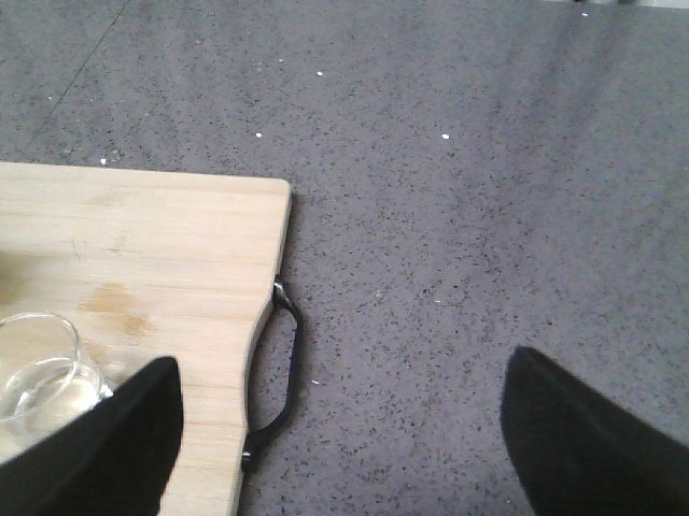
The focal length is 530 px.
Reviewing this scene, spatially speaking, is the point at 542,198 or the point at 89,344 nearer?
the point at 89,344

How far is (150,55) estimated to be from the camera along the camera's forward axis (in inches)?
19.75

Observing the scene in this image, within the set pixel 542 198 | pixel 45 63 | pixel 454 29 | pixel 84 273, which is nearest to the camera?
pixel 84 273

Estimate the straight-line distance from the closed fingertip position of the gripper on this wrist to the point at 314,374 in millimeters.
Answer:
188

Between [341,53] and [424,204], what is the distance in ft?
0.69

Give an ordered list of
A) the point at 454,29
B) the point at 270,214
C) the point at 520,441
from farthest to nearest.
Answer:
the point at 454,29 → the point at 270,214 → the point at 520,441

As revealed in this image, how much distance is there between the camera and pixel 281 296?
1.045ft

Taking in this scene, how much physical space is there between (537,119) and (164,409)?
42.8 centimetres

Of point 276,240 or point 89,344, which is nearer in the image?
point 89,344

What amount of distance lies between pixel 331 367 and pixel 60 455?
233 mm

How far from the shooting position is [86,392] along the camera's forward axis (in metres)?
0.27

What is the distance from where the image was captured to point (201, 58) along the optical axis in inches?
19.68

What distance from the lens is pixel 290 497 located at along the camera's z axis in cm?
25.9

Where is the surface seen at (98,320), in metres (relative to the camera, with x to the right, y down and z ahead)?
(-0.140, 0.042, 0.298)

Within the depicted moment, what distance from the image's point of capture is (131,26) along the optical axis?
53.3 centimetres

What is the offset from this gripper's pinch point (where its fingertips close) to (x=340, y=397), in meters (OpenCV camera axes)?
(-0.005, 0.051, 0.174)

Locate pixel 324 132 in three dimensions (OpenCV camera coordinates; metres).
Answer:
(-0.020, -0.094, 0.436)

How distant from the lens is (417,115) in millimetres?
454

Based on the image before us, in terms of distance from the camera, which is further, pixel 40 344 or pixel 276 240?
pixel 276 240

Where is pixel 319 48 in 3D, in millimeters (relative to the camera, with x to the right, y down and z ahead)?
(-29, -193, 515)

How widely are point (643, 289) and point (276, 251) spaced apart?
237mm

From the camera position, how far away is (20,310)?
0.30m

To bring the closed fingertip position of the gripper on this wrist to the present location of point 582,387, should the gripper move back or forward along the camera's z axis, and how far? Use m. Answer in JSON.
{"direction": "back", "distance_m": 0.022}

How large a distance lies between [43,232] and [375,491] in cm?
25.6

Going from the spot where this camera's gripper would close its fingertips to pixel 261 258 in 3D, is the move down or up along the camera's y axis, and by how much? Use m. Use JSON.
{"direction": "up", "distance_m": 0.024}

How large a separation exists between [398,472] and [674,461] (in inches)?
8.43

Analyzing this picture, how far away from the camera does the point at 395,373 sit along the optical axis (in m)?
0.30
